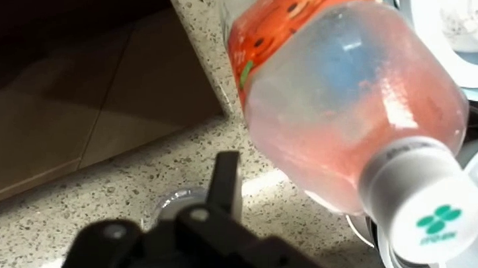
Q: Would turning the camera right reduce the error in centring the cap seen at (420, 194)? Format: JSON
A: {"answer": "yes"}
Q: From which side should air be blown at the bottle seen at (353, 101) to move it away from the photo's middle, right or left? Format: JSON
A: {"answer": "left"}
